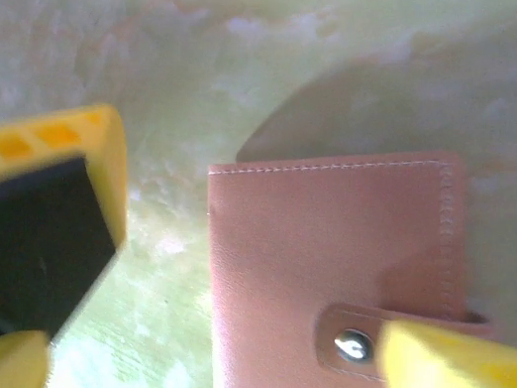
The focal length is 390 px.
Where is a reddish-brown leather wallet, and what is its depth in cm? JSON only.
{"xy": [329, 246], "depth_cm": 12.2}
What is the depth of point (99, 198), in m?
0.09
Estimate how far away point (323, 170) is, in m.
0.12
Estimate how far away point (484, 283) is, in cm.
10.5
